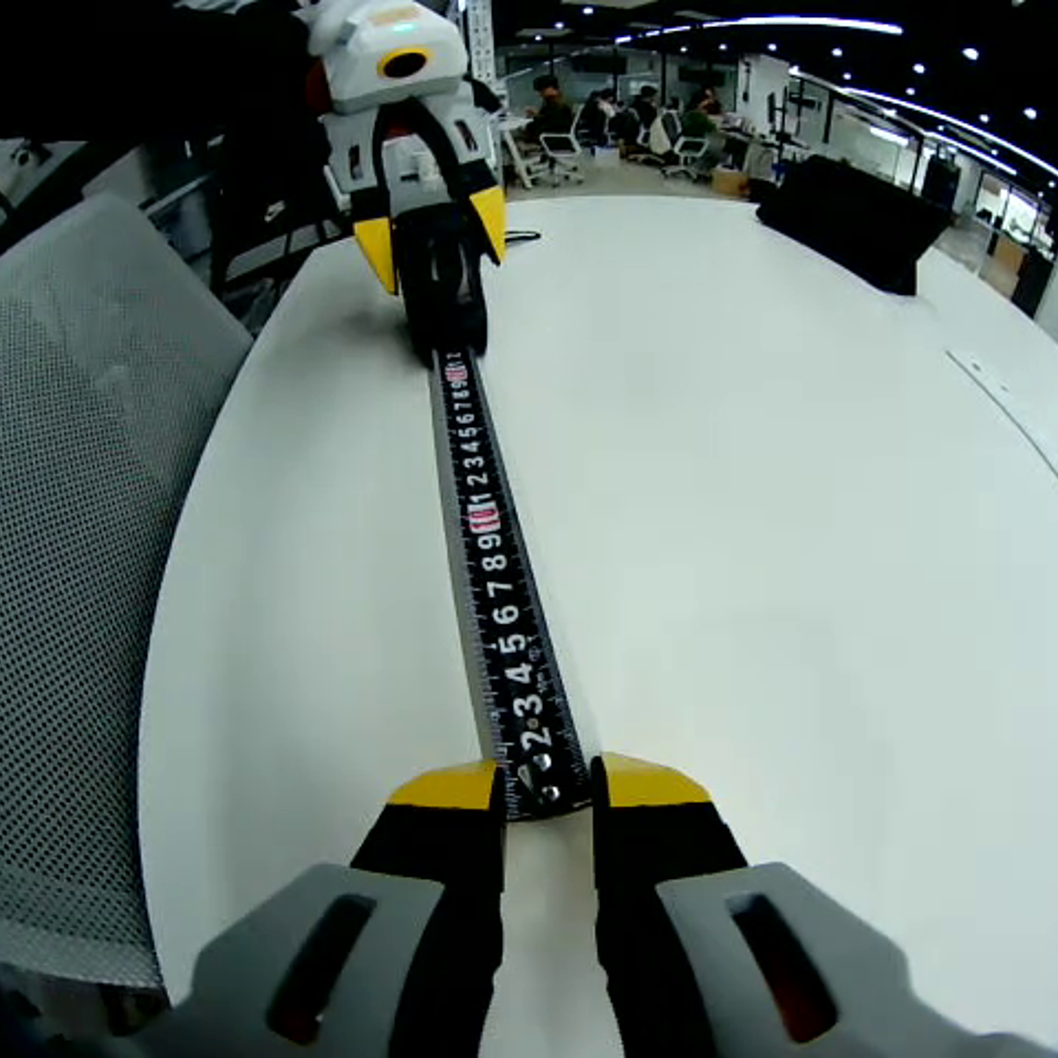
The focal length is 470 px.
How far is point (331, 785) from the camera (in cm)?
12.3
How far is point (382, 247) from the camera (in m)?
0.21
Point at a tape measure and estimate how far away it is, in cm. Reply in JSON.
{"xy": [514, 677], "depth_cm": 12.9}
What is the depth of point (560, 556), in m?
0.17
